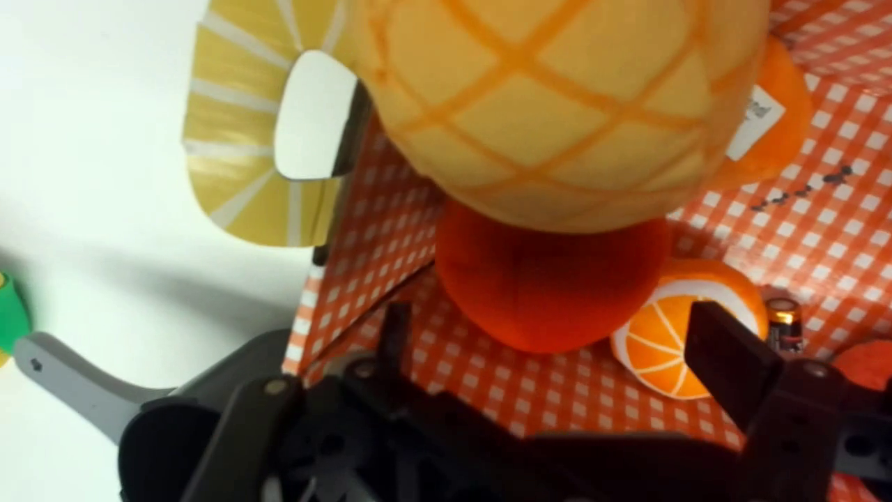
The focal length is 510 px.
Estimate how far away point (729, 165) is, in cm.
16.2
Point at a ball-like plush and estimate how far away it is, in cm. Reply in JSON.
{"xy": [550, 286], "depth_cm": 15.8}
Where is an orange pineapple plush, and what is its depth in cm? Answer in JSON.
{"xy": [557, 118], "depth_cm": 7.8}
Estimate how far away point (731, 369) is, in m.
0.13
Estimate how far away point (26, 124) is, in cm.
27.6
